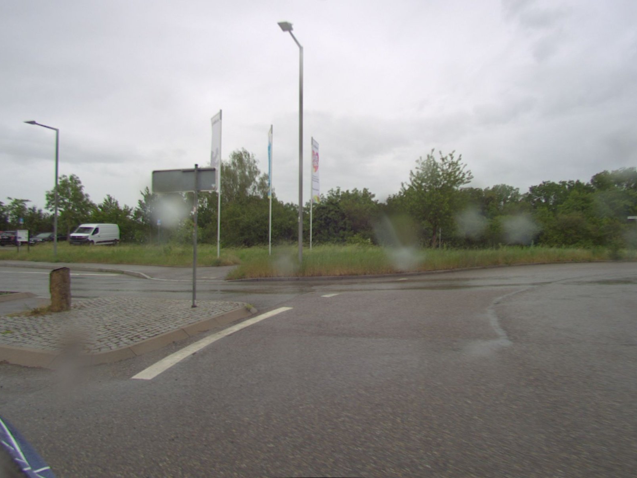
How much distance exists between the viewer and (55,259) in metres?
24.7

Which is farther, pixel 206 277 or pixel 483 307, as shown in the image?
pixel 206 277

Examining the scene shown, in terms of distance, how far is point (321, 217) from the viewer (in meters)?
50.7

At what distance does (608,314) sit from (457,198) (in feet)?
72.6

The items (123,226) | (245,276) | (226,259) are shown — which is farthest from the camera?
(123,226)

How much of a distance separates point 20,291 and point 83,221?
40.0 metres

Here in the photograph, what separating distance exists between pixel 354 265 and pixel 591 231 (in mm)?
48698

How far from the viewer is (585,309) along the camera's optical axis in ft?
22.9

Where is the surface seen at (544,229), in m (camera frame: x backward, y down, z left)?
(-49.28, -1.18, -28.23)

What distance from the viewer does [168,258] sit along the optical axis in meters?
20.4

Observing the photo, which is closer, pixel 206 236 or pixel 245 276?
pixel 245 276

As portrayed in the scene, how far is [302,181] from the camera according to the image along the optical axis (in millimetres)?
14630

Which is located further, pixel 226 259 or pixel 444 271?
pixel 226 259

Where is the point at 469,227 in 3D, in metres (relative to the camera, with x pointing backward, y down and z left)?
(-54.54, -1.51, -20.92)

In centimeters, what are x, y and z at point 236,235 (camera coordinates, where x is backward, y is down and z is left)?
(-3962, -35, 816)

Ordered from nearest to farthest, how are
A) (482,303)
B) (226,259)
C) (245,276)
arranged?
(482,303)
(245,276)
(226,259)

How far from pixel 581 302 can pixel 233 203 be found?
137 ft

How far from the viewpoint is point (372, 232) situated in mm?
48734

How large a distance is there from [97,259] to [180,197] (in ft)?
150

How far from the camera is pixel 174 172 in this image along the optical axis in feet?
26.3

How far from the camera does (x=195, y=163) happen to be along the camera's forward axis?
764 cm

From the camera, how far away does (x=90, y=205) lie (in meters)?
44.3

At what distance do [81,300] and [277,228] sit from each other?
29.4 metres
